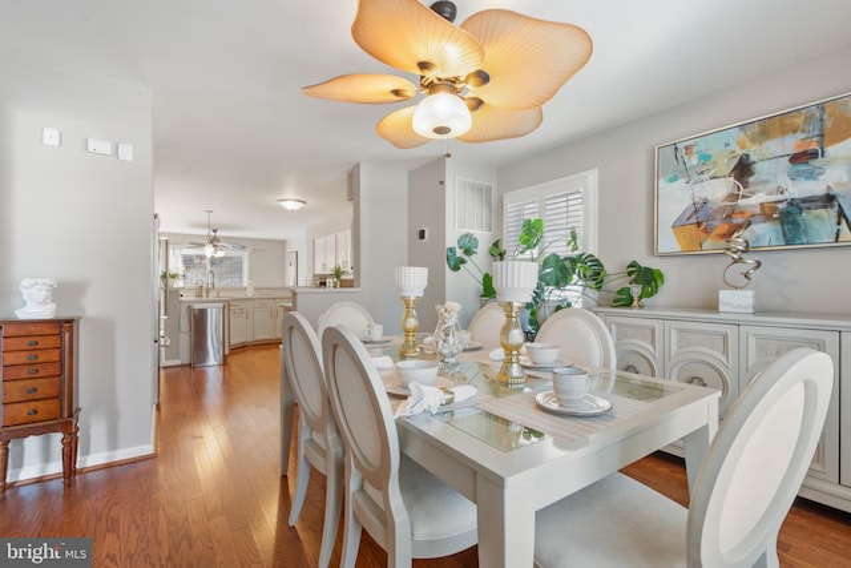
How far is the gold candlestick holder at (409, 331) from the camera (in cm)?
215.4
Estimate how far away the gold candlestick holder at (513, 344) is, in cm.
152.4
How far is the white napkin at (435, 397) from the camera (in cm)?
113.3
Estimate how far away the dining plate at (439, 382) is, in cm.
137.5
